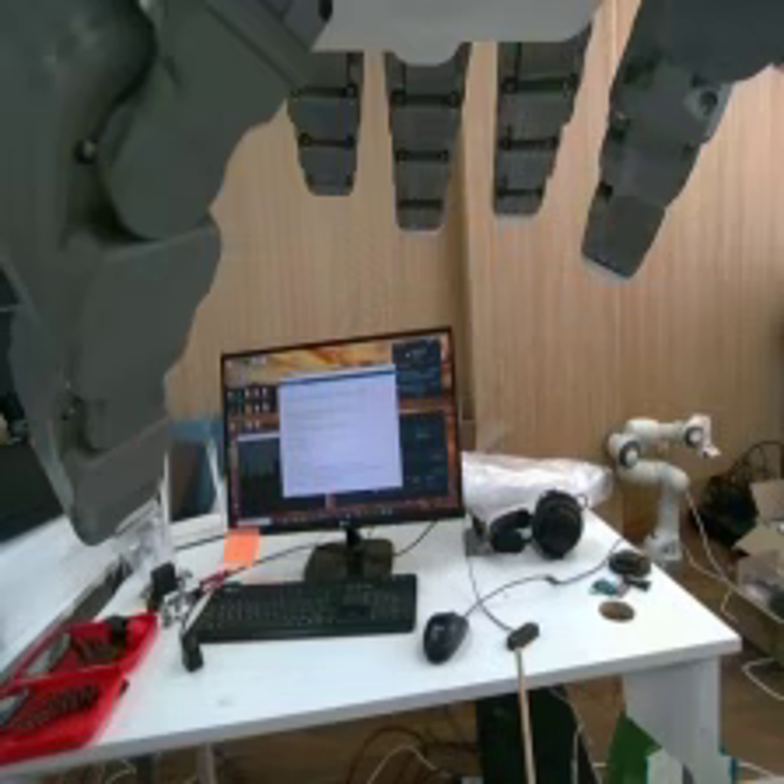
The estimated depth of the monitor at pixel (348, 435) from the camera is 43 in.
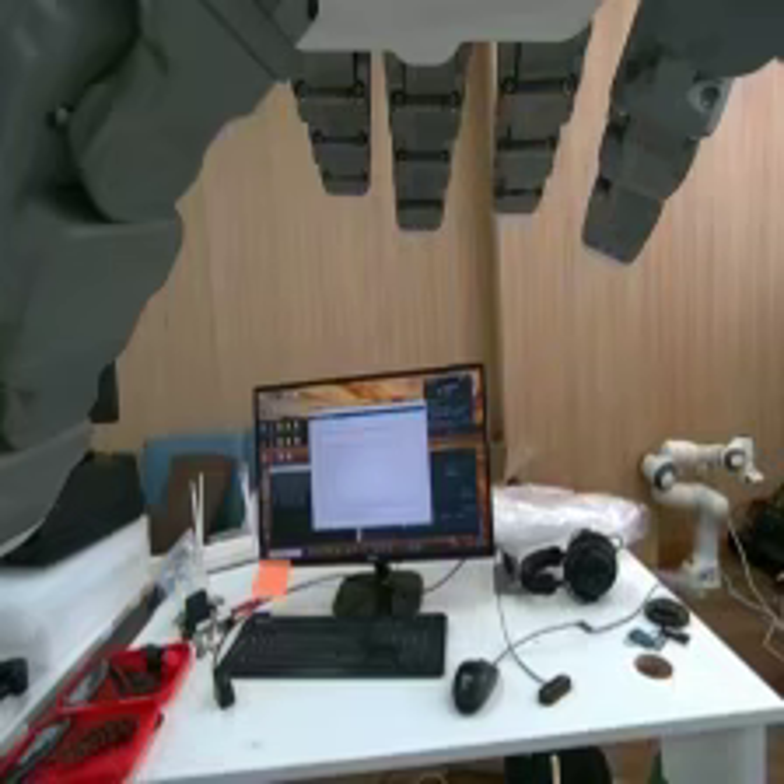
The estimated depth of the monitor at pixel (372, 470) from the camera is 43 in.
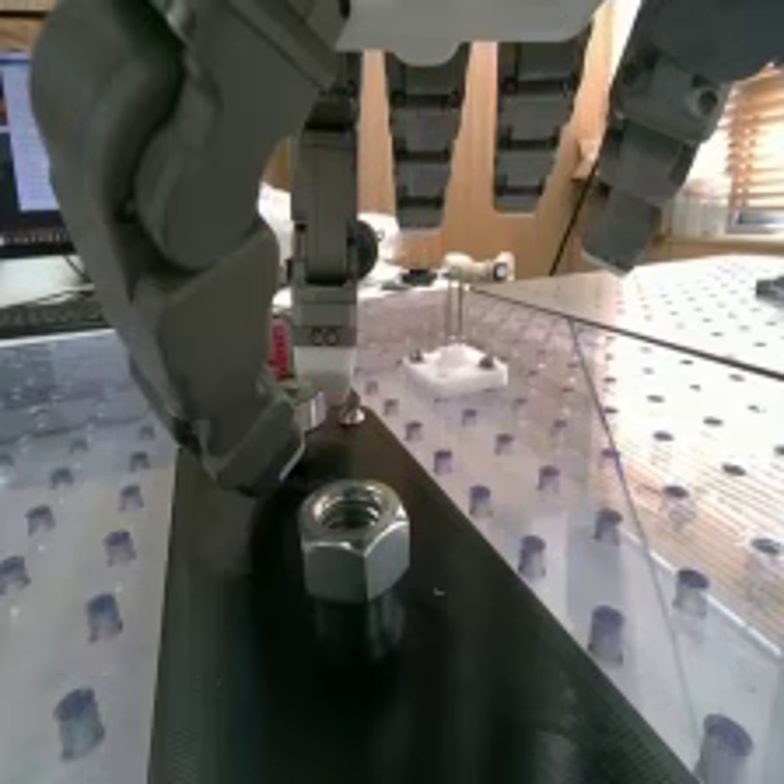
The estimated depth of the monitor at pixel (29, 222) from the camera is 34 in.
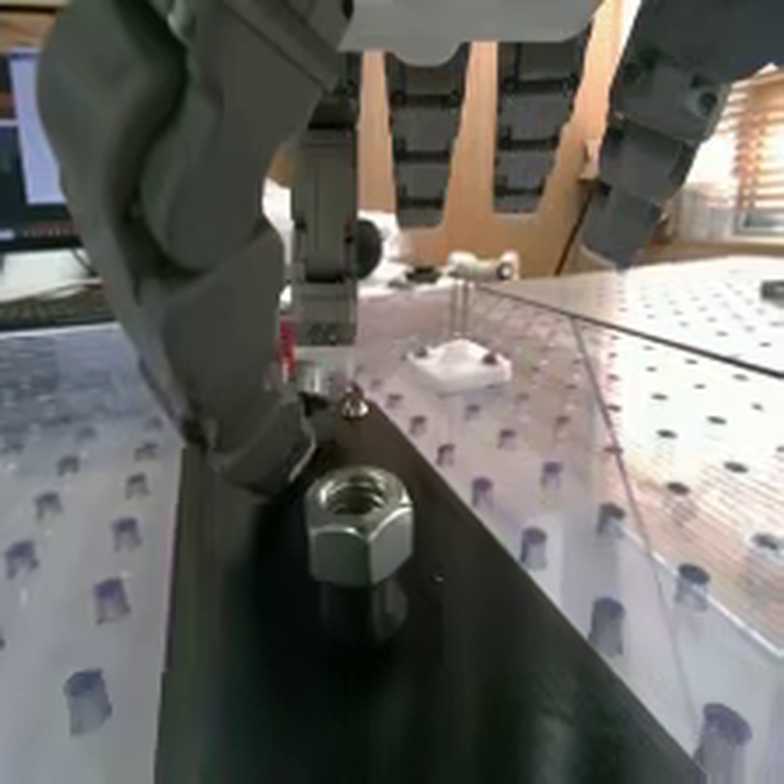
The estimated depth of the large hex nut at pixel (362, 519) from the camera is 3 in.
